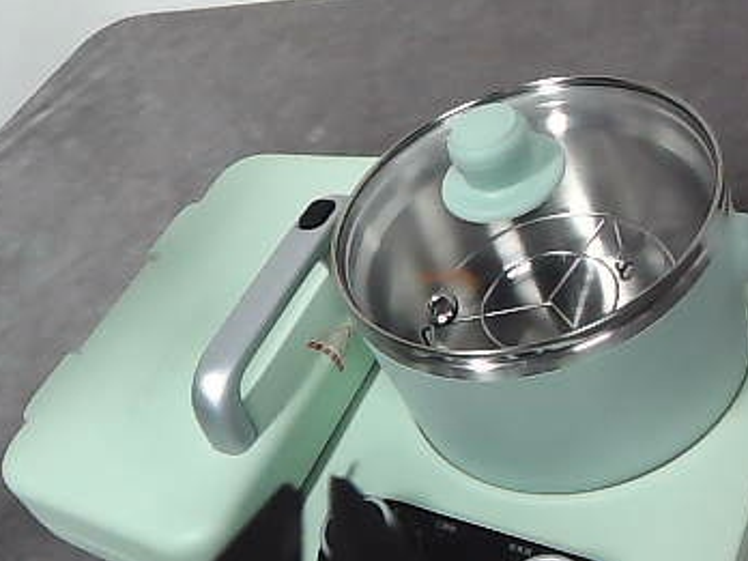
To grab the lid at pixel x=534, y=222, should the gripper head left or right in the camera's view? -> right
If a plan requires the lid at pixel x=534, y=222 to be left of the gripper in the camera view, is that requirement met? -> no
